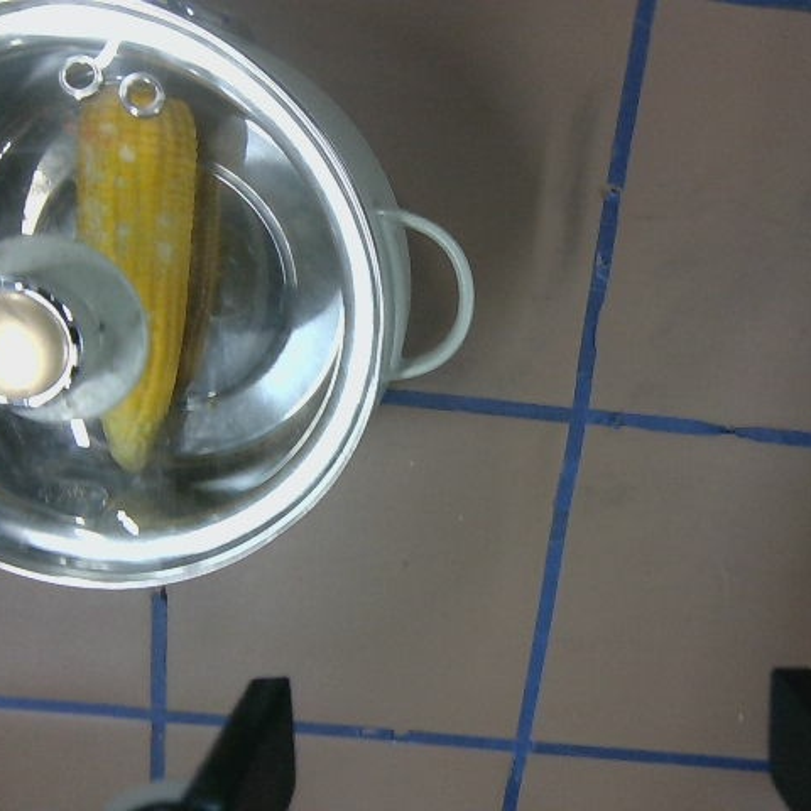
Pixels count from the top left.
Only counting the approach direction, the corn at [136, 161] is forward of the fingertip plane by 18.9 centimetres.
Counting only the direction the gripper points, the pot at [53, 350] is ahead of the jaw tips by 10.5 centimetres.
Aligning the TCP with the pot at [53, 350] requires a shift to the left.
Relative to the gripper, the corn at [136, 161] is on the left.
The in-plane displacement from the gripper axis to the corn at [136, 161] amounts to 15.3 centimetres to the left and 14.1 centimetres up.
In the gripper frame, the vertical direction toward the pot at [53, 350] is up.
